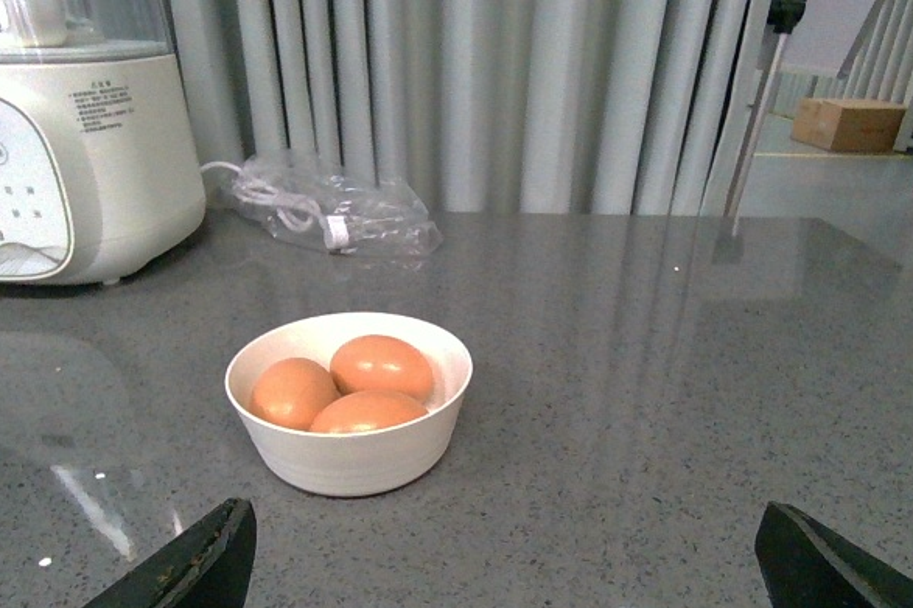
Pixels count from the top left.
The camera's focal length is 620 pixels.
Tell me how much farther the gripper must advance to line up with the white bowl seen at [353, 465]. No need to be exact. 14 cm
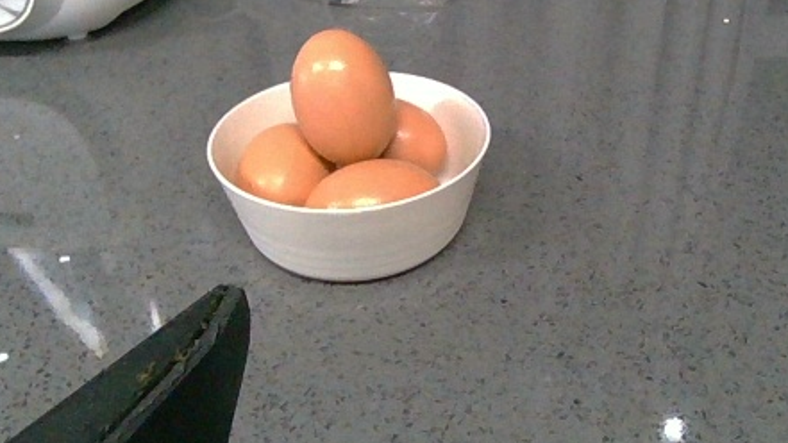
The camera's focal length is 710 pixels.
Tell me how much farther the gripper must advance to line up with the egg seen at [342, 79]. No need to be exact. 19 cm
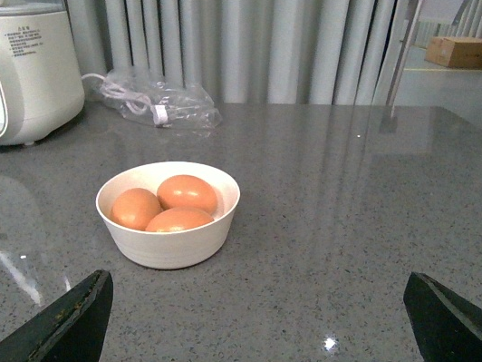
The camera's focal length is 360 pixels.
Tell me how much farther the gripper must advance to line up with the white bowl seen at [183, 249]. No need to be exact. 14 cm
